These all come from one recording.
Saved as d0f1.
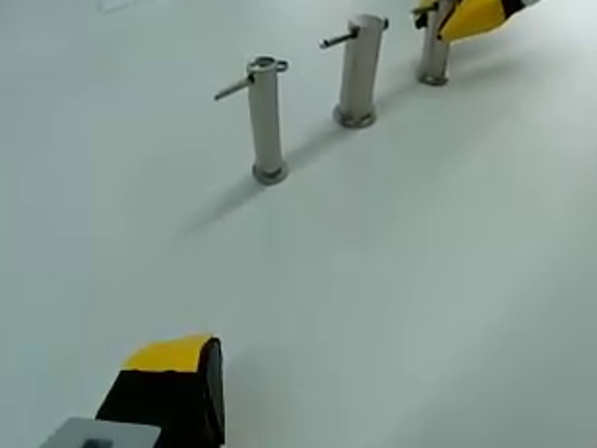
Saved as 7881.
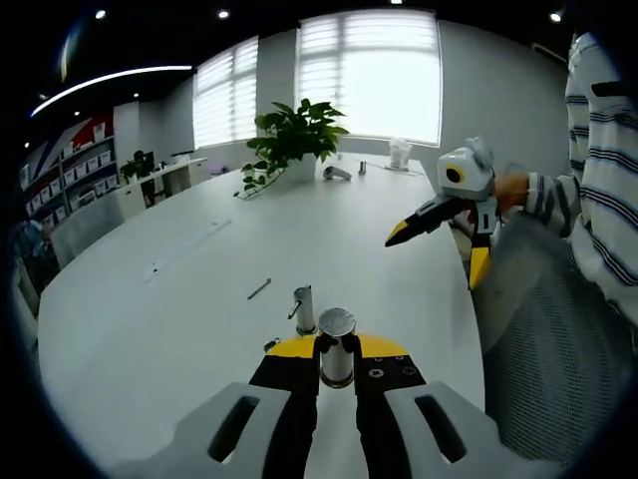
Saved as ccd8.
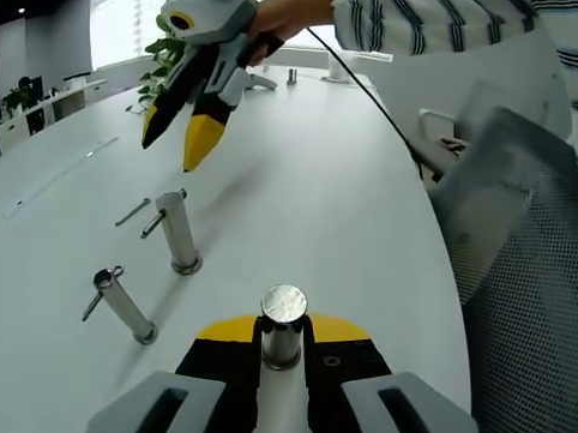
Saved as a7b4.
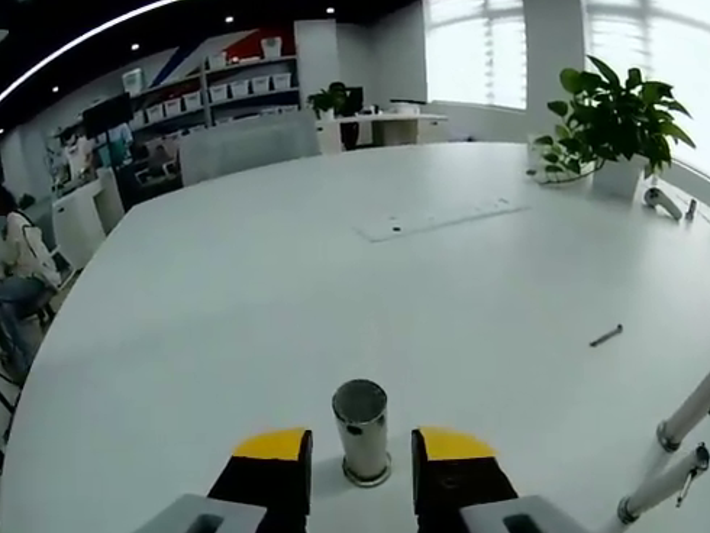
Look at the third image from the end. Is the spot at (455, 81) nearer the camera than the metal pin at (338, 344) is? no
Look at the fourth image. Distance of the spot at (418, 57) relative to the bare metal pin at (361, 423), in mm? I get 4522 millimeters.
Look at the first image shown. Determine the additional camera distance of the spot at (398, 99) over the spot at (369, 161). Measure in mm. It's 40 millimeters deeper.
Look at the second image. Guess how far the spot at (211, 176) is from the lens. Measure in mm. I'd say 2963 millimeters.
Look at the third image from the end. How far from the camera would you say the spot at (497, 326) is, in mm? Approximately 225 millimeters.
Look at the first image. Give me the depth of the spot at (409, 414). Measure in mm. Looks like 133 millimeters.
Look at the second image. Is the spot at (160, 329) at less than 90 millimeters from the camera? no
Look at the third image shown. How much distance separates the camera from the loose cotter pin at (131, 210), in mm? It's roughly 244 millimeters from the lens.
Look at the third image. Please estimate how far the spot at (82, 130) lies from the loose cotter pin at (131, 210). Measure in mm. Estimated: 512 millimeters.
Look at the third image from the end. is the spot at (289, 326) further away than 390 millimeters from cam no
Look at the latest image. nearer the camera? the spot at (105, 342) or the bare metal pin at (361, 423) Pretty sure it's the bare metal pin at (361, 423).
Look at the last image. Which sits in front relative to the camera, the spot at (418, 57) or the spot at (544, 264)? The nearer one is the spot at (544, 264).
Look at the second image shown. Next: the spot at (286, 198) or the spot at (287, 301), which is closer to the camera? Looks like the spot at (287, 301).
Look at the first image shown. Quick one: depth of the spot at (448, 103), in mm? 257 millimeters or so.
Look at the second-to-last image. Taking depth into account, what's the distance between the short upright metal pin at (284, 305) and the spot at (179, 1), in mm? My estimate is 240 millimeters.
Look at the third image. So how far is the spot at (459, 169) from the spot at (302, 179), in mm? That's roughly 202 millimeters.
